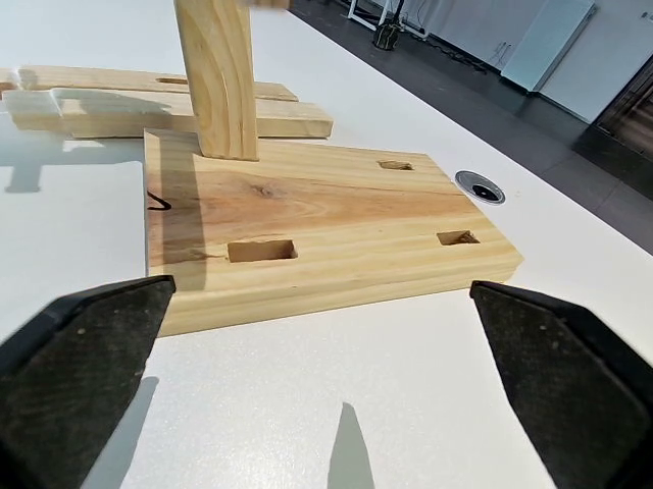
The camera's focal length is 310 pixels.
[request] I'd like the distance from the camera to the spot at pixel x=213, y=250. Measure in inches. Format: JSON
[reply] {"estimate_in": 5.6}
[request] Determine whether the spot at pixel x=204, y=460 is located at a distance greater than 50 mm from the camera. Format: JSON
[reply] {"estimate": true}
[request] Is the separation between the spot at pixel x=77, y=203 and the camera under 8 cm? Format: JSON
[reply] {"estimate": false}
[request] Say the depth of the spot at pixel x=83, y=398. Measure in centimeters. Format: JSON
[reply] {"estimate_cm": 6.3}
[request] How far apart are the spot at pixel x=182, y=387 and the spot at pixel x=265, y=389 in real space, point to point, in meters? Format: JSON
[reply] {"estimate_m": 0.033}
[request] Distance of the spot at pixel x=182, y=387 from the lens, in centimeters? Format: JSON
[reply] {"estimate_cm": 12.2}
